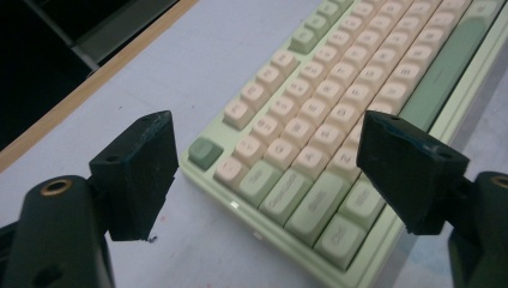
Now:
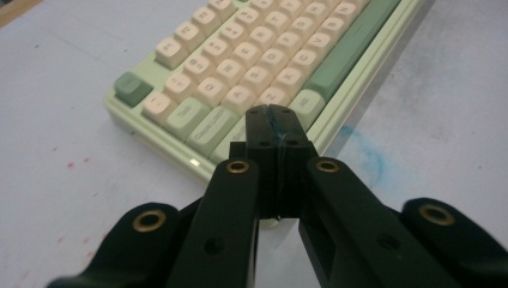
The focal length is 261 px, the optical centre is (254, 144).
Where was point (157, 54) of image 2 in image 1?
[225, 116]
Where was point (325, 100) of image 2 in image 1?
hidden
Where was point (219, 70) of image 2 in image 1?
[288, 130]
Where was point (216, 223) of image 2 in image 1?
on the gripper
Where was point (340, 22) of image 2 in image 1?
[416, 68]
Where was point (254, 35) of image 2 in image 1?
[320, 90]
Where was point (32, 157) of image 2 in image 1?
hidden
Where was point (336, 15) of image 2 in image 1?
[408, 60]
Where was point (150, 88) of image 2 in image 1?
[220, 150]
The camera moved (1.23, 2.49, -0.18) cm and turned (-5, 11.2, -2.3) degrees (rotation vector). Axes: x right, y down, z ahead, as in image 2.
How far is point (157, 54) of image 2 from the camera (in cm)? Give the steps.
Same point in image 1: (225, 116)
Lens distortion: small
With the camera's turn undone = (225, 116) rotated by (5, -11.2, 2.3) degrees = (172, 89)
Disparity in y = 89 - 54 = 35 px
Pixels from centre = 89 - 144 = -55 px
Depth = (focal length × move down - pixels from centre × move ahead) / disparity = (261 × 2.49 - (-55) × (-0.18)) / 35 = (649.89 - 9.9) / 35 = 639.99 / 35 = 18.3 cm
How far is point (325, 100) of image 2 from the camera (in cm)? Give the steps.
Same point in image 1: hidden, so can't triangulate
Estimated depth ≈ 16.0 cm
